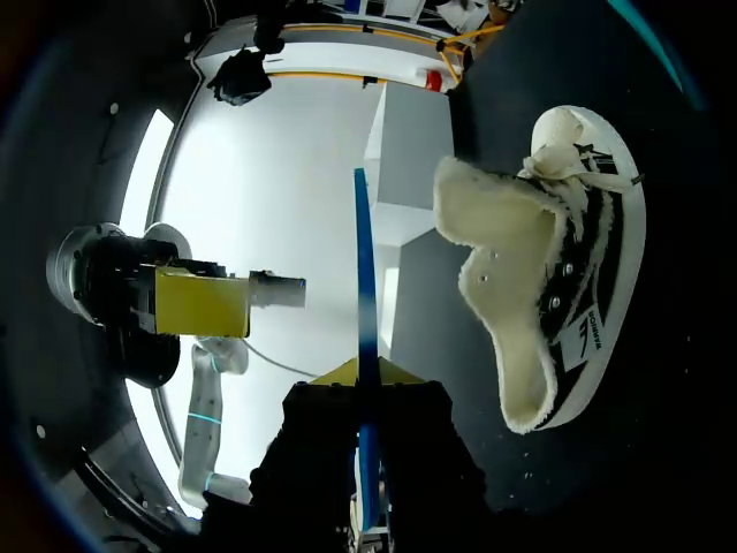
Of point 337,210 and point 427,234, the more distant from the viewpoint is point 337,210.
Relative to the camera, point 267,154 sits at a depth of 1.54 m.
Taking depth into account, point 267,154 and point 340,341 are 1.47 m apart.
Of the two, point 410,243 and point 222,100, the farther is point 222,100.
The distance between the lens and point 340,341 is 1.66 m.
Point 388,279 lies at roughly 1.52 m from the camera.
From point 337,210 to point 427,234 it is 1.20 m.
